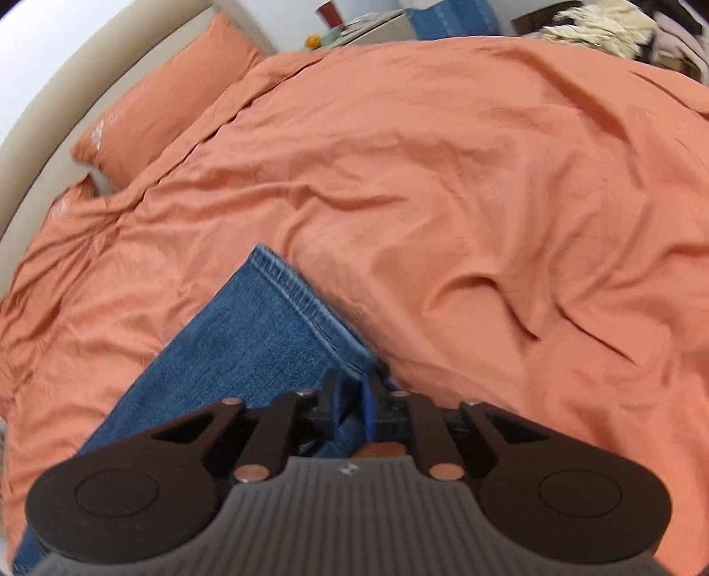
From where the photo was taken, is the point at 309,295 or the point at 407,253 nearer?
the point at 407,253

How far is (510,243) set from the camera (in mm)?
150

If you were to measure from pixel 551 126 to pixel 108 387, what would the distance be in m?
0.514

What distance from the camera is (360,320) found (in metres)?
0.185

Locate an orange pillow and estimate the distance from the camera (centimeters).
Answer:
(168, 97), 70.7 centimeters

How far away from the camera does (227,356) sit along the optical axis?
23.7 centimetres

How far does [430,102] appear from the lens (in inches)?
10.54

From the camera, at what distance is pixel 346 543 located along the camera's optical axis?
0.039 meters

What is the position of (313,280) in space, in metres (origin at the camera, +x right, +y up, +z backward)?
(-0.026, 0.012, -0.223)

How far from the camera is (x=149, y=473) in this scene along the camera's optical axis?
0.049m

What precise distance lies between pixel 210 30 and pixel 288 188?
0.973 m

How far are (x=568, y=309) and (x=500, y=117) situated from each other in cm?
15.8

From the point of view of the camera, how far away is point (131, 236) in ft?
1.718

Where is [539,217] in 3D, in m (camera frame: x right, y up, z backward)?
(0.102, 0.043, -0.154)

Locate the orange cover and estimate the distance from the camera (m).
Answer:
(465, 199), 0.203 m

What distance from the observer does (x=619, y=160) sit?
0.510 feet

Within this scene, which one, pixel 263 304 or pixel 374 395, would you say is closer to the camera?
pixel 374 395

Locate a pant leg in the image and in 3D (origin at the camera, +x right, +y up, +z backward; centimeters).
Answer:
(231, 349), at (-9.2, -4.0, -23.8)

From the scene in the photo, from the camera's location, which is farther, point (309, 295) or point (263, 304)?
point (263, 304)

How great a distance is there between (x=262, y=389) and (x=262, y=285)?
81 millimetres
